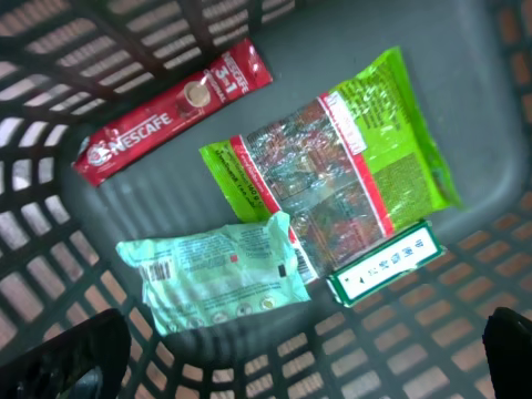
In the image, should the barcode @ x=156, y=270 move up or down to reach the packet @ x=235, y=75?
up
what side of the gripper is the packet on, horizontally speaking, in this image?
left
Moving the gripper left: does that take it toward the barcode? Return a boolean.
true
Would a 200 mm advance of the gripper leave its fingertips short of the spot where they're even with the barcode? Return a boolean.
false
